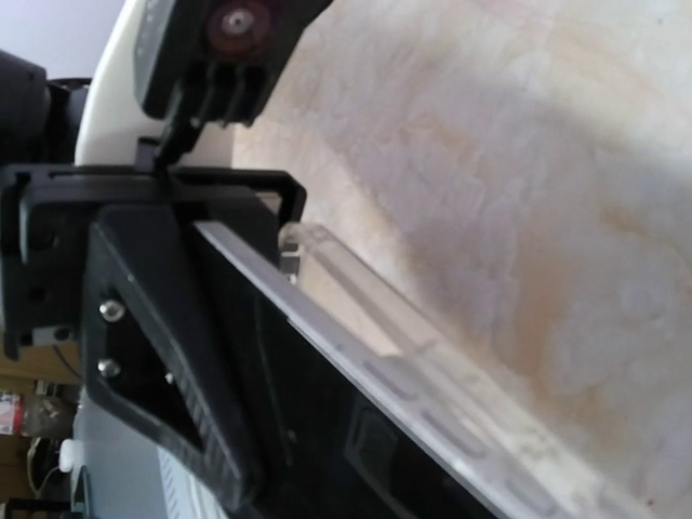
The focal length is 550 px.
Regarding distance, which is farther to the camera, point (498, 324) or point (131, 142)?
point (498, 324)

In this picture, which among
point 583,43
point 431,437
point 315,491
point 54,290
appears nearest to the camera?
point 431,437

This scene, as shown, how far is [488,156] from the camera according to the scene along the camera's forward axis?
0.692 feet

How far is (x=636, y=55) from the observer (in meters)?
0.161

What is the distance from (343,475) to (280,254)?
0.078 m

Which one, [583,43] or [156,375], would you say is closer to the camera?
[156,375]

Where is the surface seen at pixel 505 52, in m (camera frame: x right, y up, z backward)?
(0.068, 0.085, -0.214)

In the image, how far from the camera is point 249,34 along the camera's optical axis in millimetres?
124

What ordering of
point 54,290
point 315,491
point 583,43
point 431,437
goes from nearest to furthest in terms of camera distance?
point 431,437 → point 315,491 → point 54,290 → point 583,43

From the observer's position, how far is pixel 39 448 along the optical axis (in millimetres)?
2890

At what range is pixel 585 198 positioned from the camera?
169 mm

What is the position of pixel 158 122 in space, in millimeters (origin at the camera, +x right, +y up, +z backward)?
(-55, 41, -158)

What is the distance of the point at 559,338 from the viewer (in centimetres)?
16.6

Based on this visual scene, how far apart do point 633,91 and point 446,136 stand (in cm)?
8.9

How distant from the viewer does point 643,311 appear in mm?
144

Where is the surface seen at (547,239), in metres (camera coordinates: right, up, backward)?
(0.070, 0.007, -0.179)

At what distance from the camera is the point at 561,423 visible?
0.158 meters

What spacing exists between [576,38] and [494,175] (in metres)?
0.060

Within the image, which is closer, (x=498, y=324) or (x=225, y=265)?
(x=225, y=265)

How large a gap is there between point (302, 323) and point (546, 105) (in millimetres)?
141

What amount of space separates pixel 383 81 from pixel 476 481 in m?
0.255

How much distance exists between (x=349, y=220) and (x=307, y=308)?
7.39 inches

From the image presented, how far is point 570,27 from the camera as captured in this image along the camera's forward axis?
0.187m
